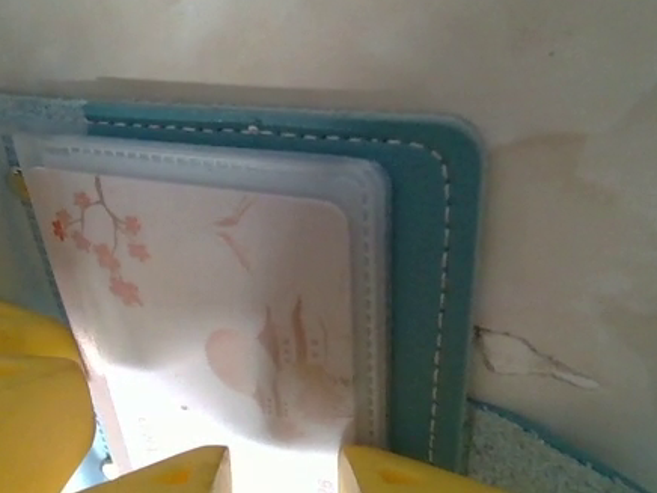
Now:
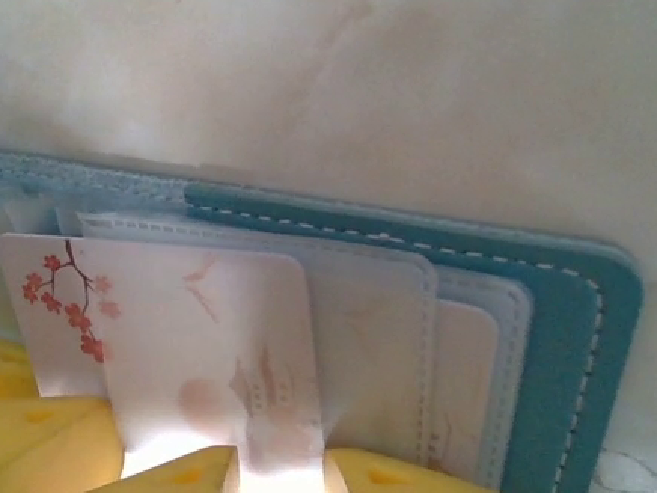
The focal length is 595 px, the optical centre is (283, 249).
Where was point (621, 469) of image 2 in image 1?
[507, 350]
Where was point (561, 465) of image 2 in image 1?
[438, 346]
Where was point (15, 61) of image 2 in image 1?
out of view
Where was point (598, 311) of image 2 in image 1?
[446, 182]
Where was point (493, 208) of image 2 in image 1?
[351, 88]
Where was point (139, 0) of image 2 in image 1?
out of view
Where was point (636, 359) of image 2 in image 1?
[498, 230]
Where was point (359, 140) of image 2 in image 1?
[229, 36]
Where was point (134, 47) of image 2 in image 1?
out of view
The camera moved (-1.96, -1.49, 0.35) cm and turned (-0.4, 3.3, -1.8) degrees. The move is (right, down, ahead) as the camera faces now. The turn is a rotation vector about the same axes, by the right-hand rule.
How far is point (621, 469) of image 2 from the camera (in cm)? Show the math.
Match in image 1: (507, 350)
Lens distortion: small
Corrected for the turn = (507, 350) rotated by (0.4, -3.3, 1.8) degrees = (465, 350)
Parallax in x = 465 - 621 = -156 px
Pixels from centre = 465 - 283 = 182 px
Depth = (focal length · move right - pixels from centre · move ahead) / parallax = (595 · (-1.96) - 182 · 0.35) / (-156) = (-1166.2 - 63.7) / (-156) = -1229.9 / (-156) = 7.9 cm
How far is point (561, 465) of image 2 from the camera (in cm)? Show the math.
Match in image 1: (438, 346)
Lens distortion: small
Corrected for the turn = (438, 346) rotated by (0.4, -3.3, 1.8) degrees = (399, 345)
Parallax in x = 399 - 561 = -162 px
Pixels from centre = 399 - 283 = 116 px
Depth = (focal length · move right - pixels from centre · move ahead) / parallax = (595 · (-1.96) - 116 · 0.35) / (-162) = (-1166.2 - 40.6) / (-162) = -1206.8 / (-162) = 7.4 cm
